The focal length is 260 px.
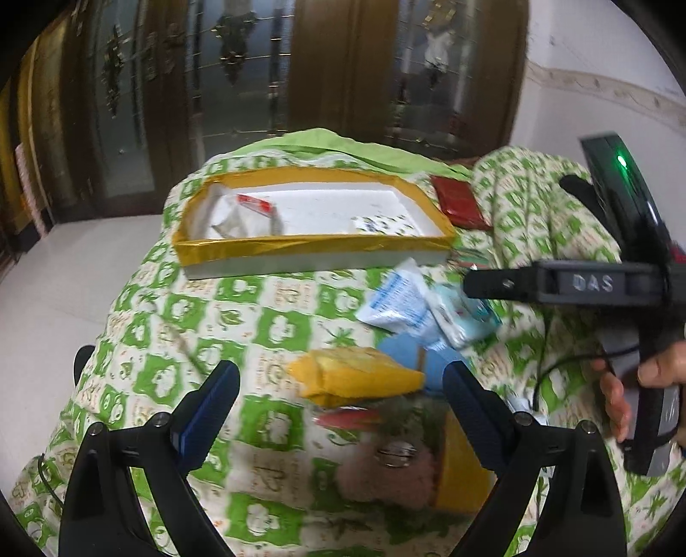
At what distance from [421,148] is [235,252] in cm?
108.5

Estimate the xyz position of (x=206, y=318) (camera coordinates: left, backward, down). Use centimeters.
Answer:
(11.6, -20.5, 2.6)

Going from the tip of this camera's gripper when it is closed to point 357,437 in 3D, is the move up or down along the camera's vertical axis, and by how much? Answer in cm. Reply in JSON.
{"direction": "down", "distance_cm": 6.3}

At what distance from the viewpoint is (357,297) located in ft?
0.791

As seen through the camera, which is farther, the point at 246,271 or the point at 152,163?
the point at 152,163

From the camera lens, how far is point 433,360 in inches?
6.71

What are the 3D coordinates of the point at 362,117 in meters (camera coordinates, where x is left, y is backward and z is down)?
(-0.086, -0.933, -0.713)

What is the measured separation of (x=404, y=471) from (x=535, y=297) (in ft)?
0.364

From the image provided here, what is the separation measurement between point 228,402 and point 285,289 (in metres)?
0.154

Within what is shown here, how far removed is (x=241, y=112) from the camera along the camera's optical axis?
0.917 m

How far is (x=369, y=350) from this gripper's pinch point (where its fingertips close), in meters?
0.039

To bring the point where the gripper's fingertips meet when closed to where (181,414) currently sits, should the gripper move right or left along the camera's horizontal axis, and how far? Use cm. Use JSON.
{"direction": "left", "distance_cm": 5.2}

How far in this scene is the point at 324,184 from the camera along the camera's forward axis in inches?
15.11

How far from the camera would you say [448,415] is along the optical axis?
6.07 inches

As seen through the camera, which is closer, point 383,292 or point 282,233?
point 383,292

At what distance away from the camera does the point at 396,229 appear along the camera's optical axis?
0.290 meters

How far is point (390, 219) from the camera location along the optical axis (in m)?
0.303

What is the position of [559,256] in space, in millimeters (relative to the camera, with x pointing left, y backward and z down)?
(-243, -219, -36)

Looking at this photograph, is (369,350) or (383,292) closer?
(369,350)

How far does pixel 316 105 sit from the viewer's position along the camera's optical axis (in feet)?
2.939

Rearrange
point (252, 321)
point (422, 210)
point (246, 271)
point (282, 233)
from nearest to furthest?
point (252, 321), point (246, 271), point (282, 233), point (422, 210)

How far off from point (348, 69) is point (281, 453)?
116.6 centimetres

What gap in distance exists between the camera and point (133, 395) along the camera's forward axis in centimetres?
13.9

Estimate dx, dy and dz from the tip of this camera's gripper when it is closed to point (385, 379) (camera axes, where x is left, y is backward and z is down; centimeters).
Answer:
(-2.3, -0.2, 1.4)

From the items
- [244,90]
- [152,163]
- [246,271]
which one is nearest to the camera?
[246,271]

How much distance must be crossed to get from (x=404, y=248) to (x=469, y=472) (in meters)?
0.210

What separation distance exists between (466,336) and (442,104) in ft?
3.659
